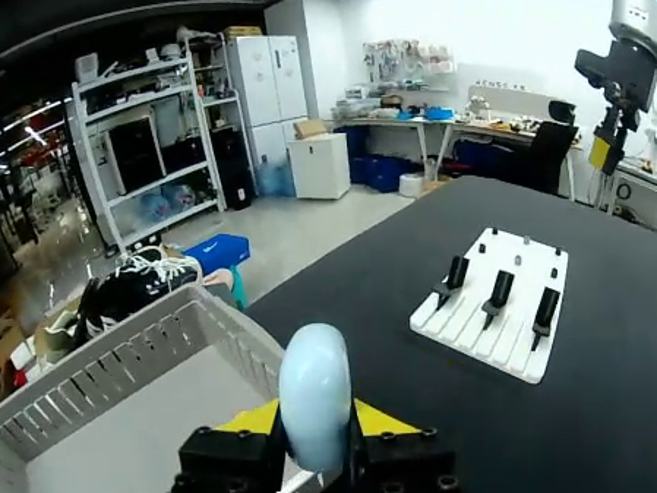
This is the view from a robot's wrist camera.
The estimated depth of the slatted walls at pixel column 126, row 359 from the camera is 260 millimeters.
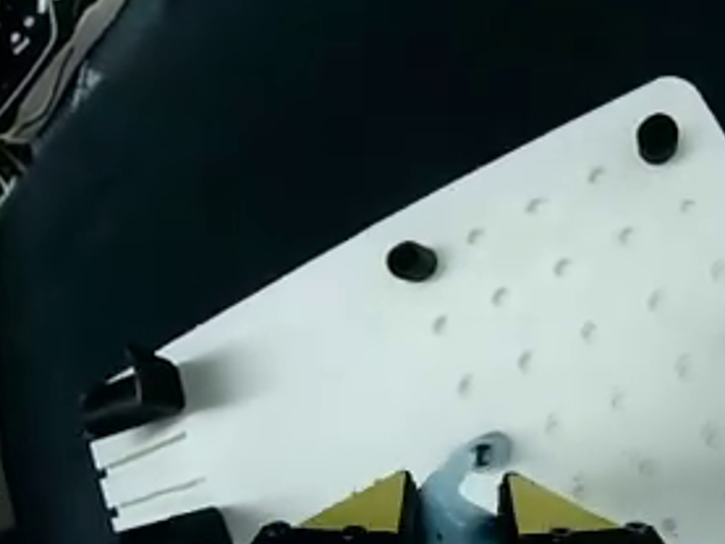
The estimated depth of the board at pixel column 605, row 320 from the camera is 140 millimeters.
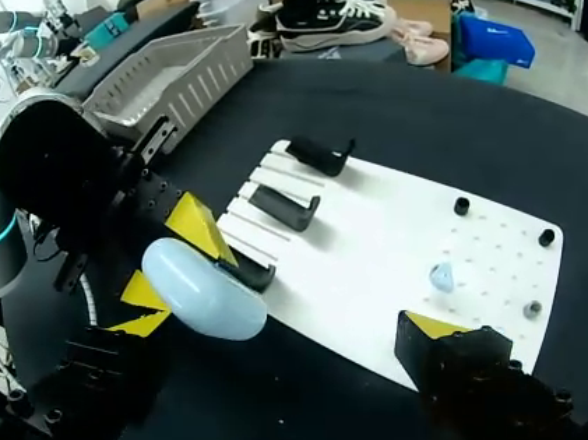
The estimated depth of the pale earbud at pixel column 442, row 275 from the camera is 161 millimeters.
